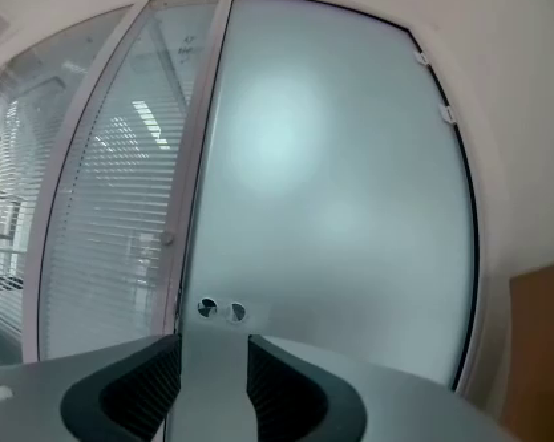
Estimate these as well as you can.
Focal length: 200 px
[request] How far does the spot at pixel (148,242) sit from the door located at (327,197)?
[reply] 0.426 metres
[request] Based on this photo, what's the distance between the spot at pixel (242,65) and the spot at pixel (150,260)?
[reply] 0.627 metres
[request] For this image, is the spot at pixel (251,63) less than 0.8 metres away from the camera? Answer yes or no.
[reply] Yes
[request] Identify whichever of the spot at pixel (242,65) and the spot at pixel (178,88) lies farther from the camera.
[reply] The spot at pixel (242,65)
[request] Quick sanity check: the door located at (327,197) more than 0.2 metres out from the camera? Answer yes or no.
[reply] Yes
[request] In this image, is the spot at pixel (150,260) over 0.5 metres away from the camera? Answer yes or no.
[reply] No
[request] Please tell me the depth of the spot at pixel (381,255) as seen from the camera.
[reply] 0.480 metres
